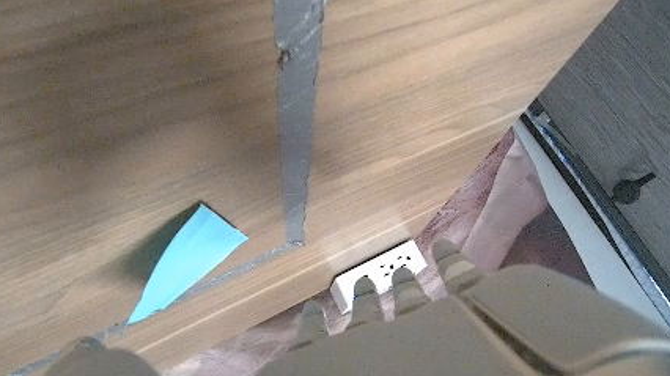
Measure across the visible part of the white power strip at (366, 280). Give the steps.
True size ≈ 15.1 cm
Edges: (335, 297), (421, 251)
Apparent size = √((421 - 335)² + (297 - 251)²) = 98 px
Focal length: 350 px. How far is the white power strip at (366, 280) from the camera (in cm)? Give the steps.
Depth = focal length · true size / apparent size = 350 · 15.1 / 98 = 53.9 cm
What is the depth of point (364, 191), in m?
0.289
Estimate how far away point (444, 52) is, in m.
0.179
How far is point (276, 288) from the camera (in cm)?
42.5
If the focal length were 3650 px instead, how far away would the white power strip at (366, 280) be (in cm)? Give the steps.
Depth = focal length · true size / apparent size = 3650 · 15.1 / 98 = 562.4 cm
